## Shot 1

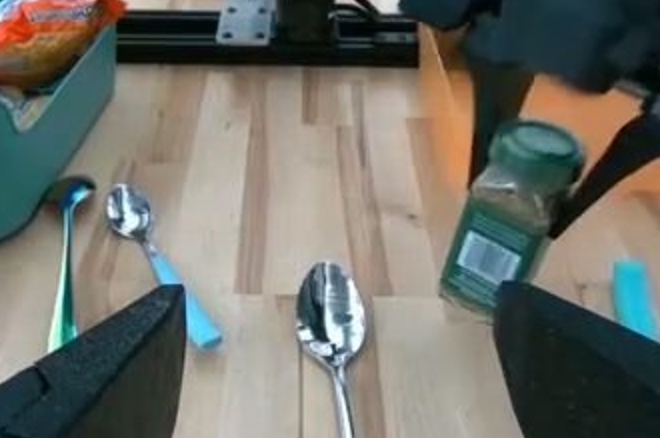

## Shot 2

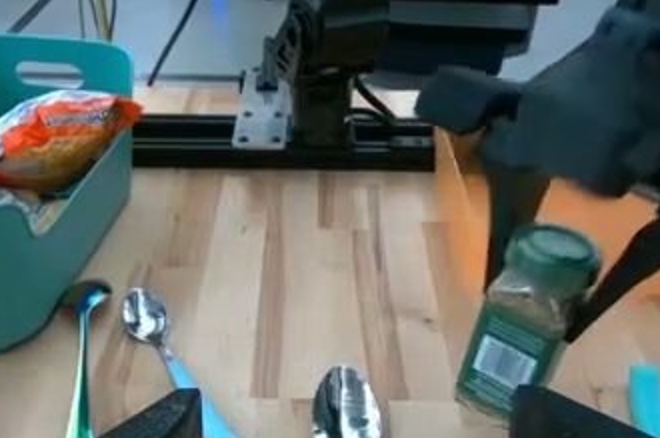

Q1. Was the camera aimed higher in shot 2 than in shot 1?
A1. Yes.

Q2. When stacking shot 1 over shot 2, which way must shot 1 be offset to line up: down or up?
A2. Down.

